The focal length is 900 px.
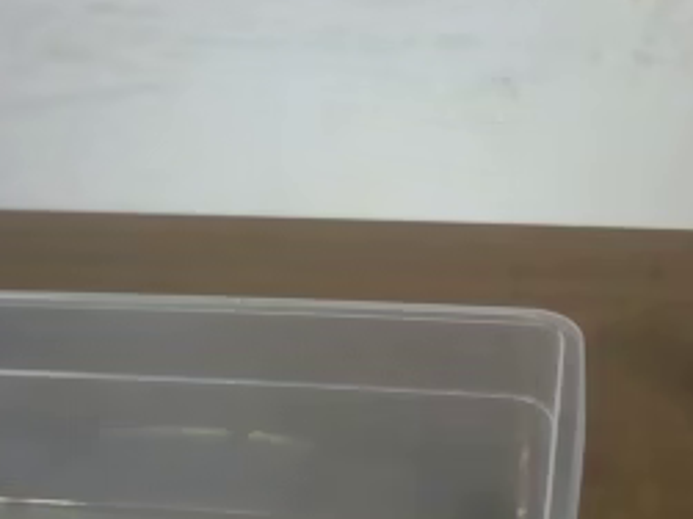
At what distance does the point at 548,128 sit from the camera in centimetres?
59.8

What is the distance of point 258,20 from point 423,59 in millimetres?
112

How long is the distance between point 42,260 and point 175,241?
3.42 inches

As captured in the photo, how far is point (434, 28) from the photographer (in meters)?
0.59

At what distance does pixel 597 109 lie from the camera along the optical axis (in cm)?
58.4

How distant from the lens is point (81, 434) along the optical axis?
1.232ft

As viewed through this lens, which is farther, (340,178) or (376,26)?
(340,178)

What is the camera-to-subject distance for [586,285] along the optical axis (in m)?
0.53

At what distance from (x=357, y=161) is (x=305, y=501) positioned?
33.0cm

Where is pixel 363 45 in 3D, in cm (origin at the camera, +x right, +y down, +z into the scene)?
(1.4, -13.9, 61.1)

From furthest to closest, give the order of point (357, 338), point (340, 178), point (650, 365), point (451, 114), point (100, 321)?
point (340, 178), point (451, 114), point (650, 365), point (100, 321), point (357, 338)

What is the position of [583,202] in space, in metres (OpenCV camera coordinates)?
(0.165, -0.040, 0.613)

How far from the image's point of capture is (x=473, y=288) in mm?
544

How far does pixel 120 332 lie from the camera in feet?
1.15

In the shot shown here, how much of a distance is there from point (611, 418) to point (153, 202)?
416 millimetres

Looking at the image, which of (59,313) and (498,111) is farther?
(498,111)

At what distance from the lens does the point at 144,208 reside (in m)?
0.71

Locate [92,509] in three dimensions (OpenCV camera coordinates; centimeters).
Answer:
(-10.6, 10.6, 38.9)

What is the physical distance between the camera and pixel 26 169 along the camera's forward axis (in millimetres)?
722

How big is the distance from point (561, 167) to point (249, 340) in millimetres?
338

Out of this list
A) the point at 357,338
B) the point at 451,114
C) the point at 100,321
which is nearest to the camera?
the point at 357,338

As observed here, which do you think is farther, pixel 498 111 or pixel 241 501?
pixel 498 111

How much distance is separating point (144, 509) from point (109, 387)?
60mm
